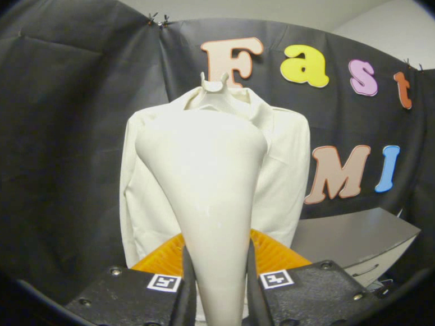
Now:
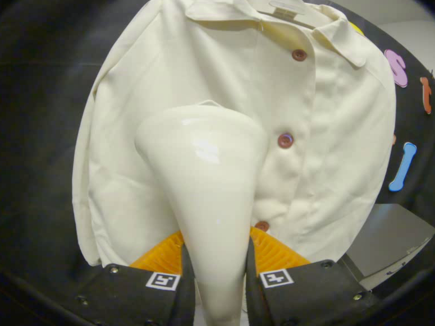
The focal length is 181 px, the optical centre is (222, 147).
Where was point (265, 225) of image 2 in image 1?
hidden
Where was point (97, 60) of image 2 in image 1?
[113, 141]
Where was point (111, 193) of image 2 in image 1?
[150, 229]
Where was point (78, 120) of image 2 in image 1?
[113, 184]
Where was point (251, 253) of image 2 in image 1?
on the gripper
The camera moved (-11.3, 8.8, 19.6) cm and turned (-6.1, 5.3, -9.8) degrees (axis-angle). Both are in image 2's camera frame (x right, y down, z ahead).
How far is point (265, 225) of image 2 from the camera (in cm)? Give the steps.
Same point in image 1: hidden, so can't triangulate
Depth by eye ≈ 15.7 cm
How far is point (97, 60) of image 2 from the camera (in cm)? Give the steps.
Same point in image 1: (113, 141)
Lens distortion: too large to triangulate
Depth by eye ≈ 29.1 cm
